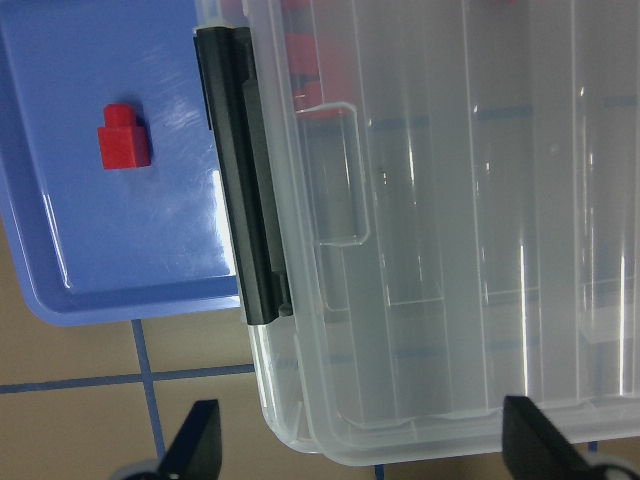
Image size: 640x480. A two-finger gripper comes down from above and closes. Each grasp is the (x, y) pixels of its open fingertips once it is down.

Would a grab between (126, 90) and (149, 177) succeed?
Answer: Yes

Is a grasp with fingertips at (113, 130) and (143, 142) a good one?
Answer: No

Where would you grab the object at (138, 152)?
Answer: [[86, 140], [170, 145]]

